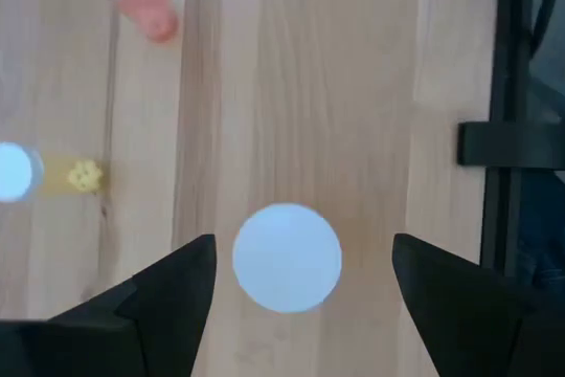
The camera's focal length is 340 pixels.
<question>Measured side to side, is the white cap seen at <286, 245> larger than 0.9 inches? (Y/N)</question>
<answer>Y</answer>
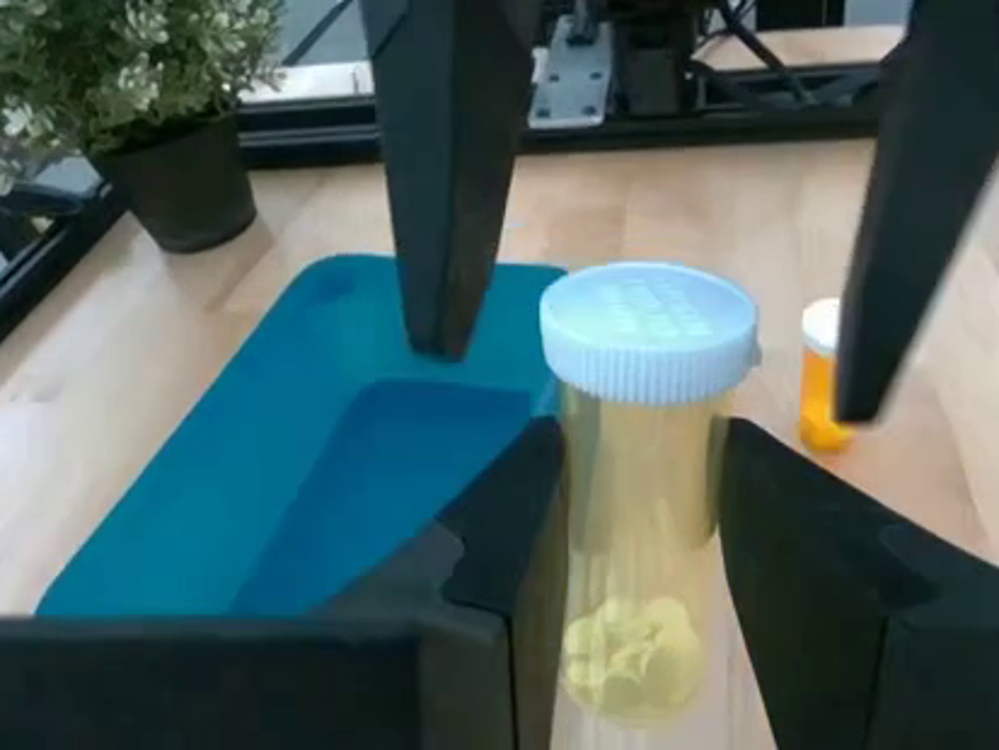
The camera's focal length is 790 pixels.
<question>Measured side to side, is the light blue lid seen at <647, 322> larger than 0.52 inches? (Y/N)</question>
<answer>Y</answer>
